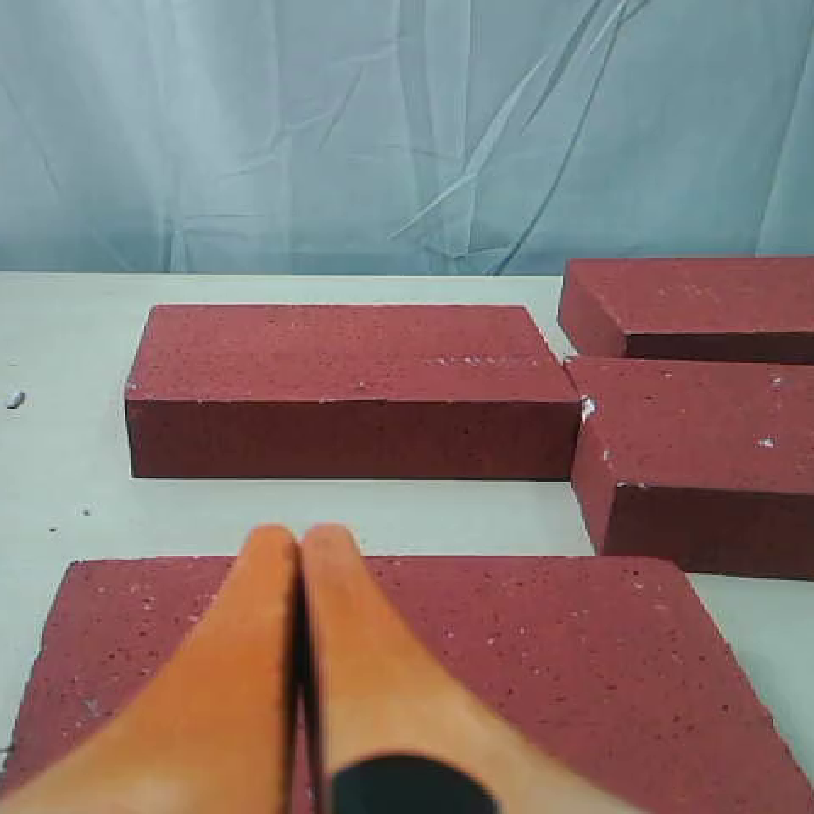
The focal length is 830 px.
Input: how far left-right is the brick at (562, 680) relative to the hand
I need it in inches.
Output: 3.5 right
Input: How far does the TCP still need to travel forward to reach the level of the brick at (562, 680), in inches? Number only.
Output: 4.8
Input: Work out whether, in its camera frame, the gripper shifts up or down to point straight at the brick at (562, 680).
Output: down
